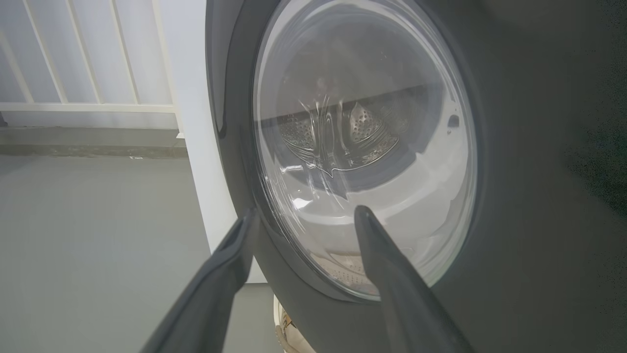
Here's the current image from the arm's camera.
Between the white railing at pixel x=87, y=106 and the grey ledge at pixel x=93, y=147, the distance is nineteen centimetres.
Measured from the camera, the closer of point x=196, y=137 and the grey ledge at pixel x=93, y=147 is point x=196, y=137.
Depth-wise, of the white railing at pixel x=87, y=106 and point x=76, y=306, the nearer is point x=76, y=306.
